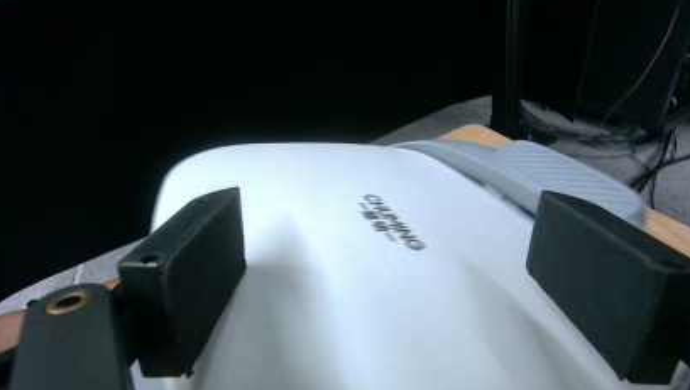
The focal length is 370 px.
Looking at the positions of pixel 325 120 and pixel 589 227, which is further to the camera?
pixel 325 120

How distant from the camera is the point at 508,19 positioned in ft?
4.358

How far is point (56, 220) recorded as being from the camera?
44.76 inches

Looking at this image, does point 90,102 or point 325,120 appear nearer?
point 90,102

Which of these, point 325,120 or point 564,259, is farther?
point 325,120

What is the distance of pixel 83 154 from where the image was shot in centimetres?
107.9

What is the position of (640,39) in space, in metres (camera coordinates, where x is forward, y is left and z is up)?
(1.177, -0.963, 0.508)

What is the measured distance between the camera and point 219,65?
1111mm

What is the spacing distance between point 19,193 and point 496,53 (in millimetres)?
1669

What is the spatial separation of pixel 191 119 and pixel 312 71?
42.0 centimetres

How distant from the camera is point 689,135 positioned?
142.2cm

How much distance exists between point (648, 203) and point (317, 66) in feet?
3.962

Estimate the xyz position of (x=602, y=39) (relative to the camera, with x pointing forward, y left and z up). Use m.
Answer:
(1.244, -0.890, 0.537)

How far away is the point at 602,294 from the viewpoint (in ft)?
0.238

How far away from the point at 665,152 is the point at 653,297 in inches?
69.22

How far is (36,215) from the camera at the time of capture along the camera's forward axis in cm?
110.4

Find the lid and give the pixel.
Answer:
(347, 270)

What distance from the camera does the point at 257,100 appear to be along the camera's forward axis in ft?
3.998
